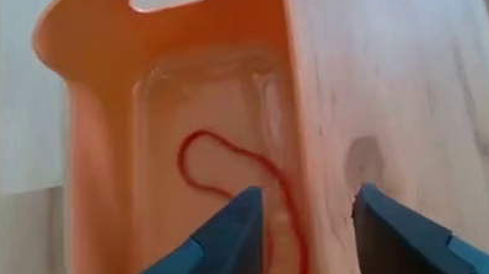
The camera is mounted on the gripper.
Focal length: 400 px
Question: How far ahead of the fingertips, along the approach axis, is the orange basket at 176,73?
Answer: about 101 millimetres

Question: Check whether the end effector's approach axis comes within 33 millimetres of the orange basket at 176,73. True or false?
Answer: false

